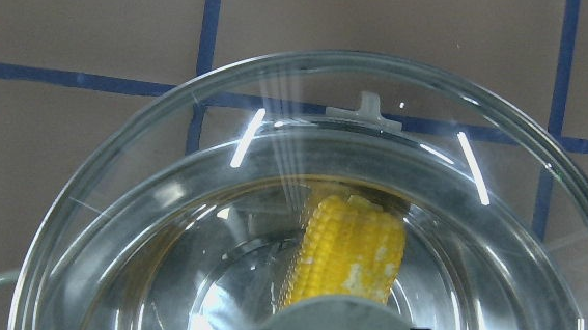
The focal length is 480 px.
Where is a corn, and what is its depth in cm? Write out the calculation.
Location: (353, 246)
Edge pixels: (301, 243), (395, 276)
Size in pixels = √((395 − 301)² + (276 − 243)²) = 100 px
Physical size ≈ 5.0 cm
Depth = focal length × physical size / size in pixels = 480 × 5.0 / 100 = 24.0 cm
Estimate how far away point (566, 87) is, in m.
0.328
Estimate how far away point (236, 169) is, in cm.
21.7
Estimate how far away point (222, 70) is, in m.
0.188
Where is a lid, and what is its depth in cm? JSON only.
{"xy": [163, 251], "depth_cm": 25.0}
